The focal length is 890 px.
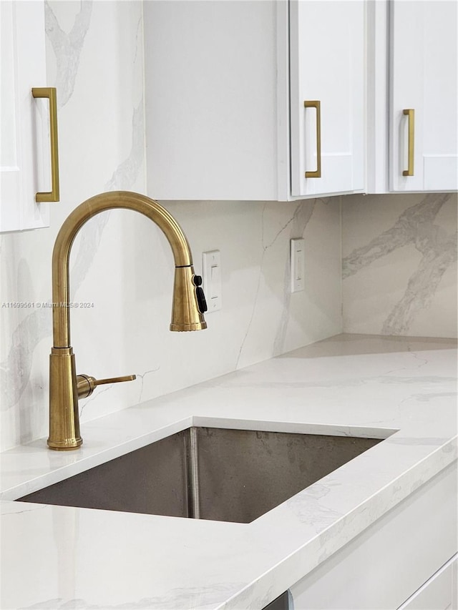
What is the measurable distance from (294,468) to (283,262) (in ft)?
2.54

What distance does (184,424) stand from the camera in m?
1.55

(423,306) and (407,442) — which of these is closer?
(407,442)

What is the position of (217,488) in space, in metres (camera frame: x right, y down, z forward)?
(-0.02, 0.32, 1.54)

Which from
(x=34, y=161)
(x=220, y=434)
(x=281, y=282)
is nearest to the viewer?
(x=34, y=161)

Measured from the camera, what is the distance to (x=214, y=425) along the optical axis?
154 centimetres

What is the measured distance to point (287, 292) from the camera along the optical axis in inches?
87.1

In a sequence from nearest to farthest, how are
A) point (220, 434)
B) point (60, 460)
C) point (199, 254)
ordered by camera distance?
1. point (60, 460)
2. point (220, 434)
3. point (199, 254)

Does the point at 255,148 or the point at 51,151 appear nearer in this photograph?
the point at 51,151

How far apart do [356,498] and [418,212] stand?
140 cm

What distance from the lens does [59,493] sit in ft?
4.14

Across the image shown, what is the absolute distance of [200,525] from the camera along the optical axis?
3.34 ft

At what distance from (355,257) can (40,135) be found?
5.06 feet

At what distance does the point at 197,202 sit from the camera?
1.80 meters

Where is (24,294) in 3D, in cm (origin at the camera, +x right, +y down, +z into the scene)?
(-31, -2, 136)

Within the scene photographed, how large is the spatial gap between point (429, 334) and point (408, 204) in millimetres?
352

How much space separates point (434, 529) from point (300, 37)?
2.78 feet

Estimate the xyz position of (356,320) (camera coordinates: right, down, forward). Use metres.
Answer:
(0.36, 0.04, 2.48)

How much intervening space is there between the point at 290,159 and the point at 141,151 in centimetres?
28

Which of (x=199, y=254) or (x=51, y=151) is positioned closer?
(x=51, y=151)

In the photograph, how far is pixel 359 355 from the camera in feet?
6.95

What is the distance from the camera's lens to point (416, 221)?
2.37 meters

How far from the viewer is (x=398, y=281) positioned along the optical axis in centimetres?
241
